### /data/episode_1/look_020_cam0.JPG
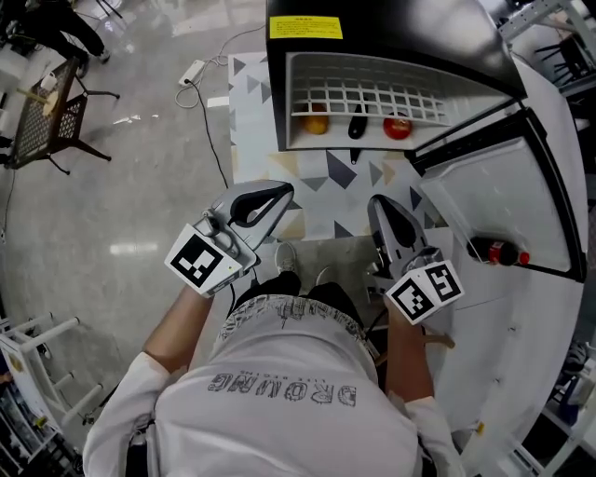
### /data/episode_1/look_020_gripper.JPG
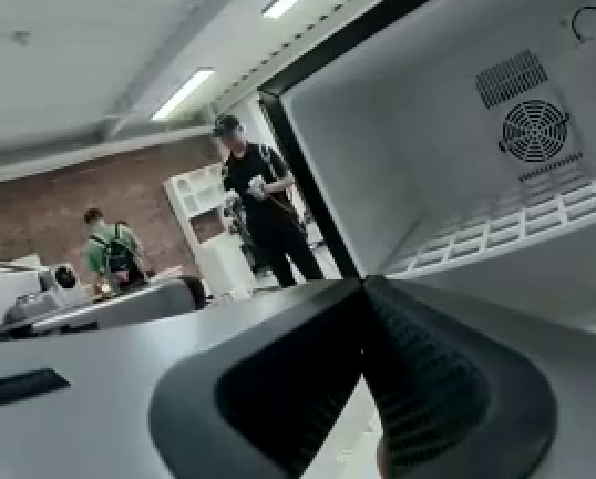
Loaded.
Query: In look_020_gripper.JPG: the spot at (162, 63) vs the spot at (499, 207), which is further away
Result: The spot at (162, 63)
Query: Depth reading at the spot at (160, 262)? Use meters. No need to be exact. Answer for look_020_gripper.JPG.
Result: 4.5 metres
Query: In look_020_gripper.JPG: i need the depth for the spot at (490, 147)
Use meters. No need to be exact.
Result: 0.4 metres
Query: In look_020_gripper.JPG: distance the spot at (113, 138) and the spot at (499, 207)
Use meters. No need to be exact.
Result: 4.7 metres
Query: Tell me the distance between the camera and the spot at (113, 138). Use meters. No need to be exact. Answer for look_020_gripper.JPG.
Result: 4.0 metres
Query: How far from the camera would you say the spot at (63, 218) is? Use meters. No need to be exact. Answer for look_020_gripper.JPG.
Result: 3.9 metres
